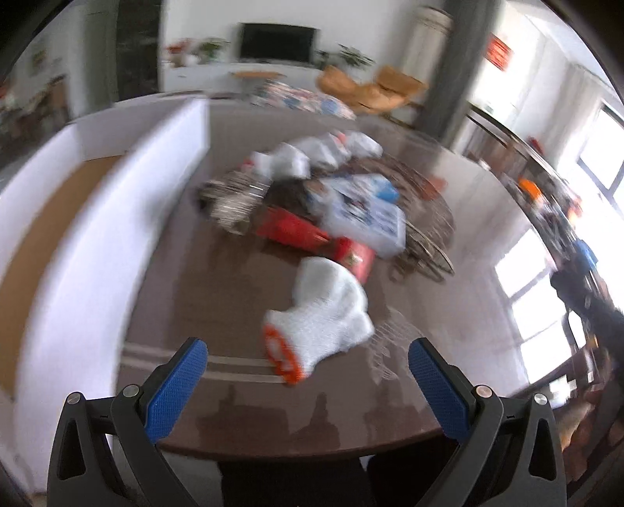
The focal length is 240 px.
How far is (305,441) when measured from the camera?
0.155 metres

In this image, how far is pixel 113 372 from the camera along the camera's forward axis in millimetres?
147

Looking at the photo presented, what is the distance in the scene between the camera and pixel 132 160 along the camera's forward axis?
159mm

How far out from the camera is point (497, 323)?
0.836 ft

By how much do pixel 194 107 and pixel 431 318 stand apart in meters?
0.417

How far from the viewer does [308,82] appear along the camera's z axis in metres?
2.158

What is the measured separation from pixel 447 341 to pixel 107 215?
0.348m

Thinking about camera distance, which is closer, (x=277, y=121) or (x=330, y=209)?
(x=330, y=209)

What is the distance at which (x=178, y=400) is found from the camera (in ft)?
0.252

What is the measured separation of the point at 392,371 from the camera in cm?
20.0

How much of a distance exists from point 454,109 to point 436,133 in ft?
1.287

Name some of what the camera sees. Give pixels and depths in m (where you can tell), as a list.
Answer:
- orange cuff (287,357): 0.157 m
- counter (218,296): 0.216 m
- white-walled container (97,218)

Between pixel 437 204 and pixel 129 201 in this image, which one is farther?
pixel 437 204

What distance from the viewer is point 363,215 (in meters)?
0.251

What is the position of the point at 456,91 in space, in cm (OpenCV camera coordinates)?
(158.0, -187.8, 159.7)

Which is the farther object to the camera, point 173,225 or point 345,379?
point 173,225

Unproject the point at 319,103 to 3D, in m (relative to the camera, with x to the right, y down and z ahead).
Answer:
(0.055, -0.661, 0.781)

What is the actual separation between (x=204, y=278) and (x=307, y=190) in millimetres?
161
